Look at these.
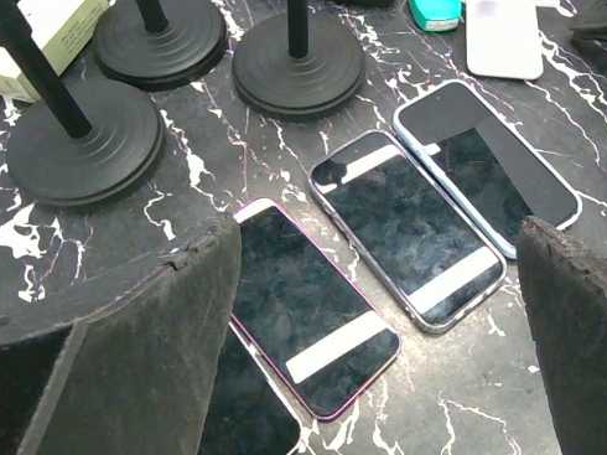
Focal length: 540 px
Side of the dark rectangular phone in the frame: right.
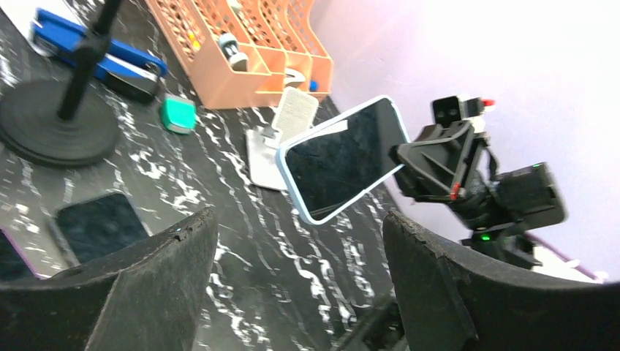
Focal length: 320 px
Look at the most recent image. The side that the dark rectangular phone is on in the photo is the left.
